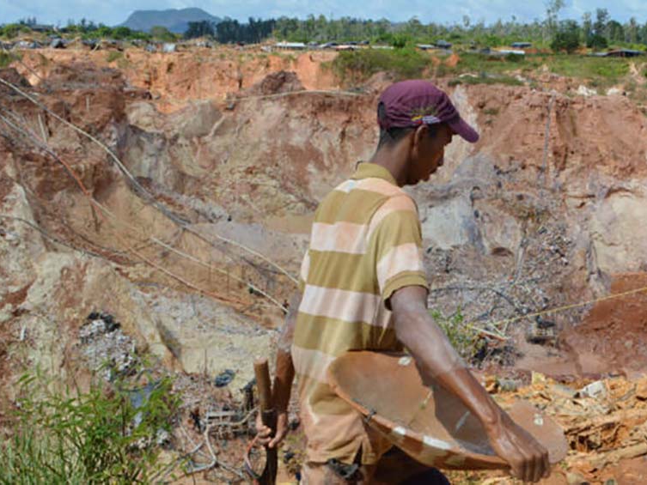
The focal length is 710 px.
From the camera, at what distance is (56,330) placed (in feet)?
23.1

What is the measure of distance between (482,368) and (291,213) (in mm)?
7810

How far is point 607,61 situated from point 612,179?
20886 millimetres

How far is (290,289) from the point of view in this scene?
10244mm

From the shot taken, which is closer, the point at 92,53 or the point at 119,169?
the point at 119,169

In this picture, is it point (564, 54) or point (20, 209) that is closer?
point (20, 209)

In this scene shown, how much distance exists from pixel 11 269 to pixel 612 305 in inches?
315

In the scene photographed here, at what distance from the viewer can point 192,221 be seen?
1235cm

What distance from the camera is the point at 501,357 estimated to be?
841cm

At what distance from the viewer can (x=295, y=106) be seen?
53.9 ft

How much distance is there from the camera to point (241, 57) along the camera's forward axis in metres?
28.9

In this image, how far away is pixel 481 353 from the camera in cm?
825

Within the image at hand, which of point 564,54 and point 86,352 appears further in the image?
point 564,54

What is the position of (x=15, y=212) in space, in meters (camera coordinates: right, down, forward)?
(-3.69, -0.36, 8.87)

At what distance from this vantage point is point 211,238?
1104cm

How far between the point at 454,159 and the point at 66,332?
379 inches

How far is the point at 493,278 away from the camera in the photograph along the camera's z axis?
34.3 ft

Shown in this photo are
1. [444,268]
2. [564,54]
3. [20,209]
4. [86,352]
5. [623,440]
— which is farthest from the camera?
[564,54]

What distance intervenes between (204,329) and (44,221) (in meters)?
2.87

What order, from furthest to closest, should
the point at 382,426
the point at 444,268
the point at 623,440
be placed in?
the point at 444,268, the point at 623,440, the point at 382,426

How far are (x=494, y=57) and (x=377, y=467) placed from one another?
30631 mm

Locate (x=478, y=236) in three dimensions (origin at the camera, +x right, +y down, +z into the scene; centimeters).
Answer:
(256, -10, 1156)

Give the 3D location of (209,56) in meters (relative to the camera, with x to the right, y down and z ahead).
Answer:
(-4.73, -7.78, 30.05)
